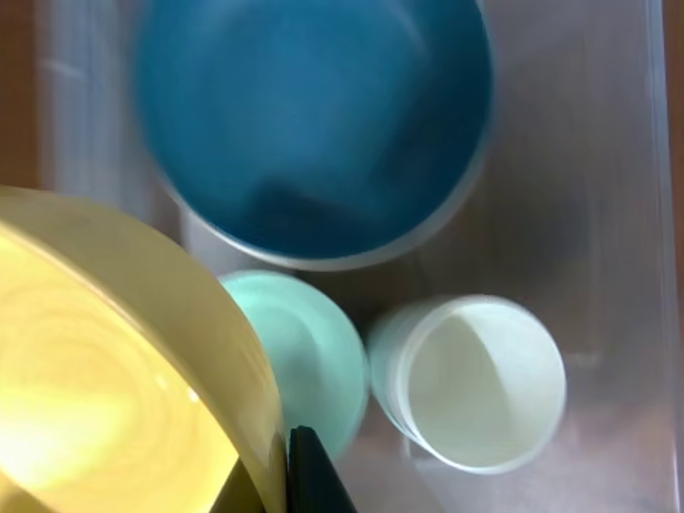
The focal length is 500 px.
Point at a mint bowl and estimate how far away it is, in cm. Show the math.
Position in the image: (303, 346)
Endpoints: (273, 273), (349, 442)
Apparent size = sqrt((349 - 273)**2 + (442 - 273)**2) = 185 px
Actual size ~ 11.7 cm
Distance from the camera = focal length * actual size / apparent size = 500 * 11.7 / 185 = 31.6 cm
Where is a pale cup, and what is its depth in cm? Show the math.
Position in the image: (472, 381)
Endpoints: (468, 295), (468, 472)
Apparent size = 472 - 295 = 177 px
Actual size ~ 8.2 cm
Distance from the camera = focal length * actual size / apparent size = 500 * 8.2 / 177 = 23.2 cm
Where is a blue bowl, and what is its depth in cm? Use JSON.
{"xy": [311, 115], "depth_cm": 32.8}
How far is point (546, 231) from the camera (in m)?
0.376
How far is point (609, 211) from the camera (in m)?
0.384
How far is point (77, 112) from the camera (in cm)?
33.6
